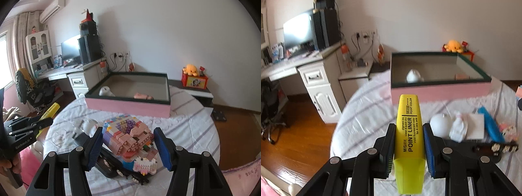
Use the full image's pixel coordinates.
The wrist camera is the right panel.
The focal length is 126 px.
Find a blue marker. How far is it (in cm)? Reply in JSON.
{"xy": [490, 125], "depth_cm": 20.7}
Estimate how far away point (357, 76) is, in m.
1.044
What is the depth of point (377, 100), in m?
0.309
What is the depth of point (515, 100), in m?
0.294
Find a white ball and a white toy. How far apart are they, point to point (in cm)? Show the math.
White ball: at (440, 125), depth: about 20.0 cm
White toy: at (459, 130), depth: about 19.2 cm
Offset in the image plane: about 3.3 cm
Depth offset = 20.0 - 19.2 = 0.8 cm
Straight-line distance = sqrt(offset in the image plane^2 + depth offset^2) = sqrt(3.3^2 + 0.8^2) = 3.4 cm
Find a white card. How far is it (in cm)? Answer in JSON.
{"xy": [475, 125], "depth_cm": 20.4}
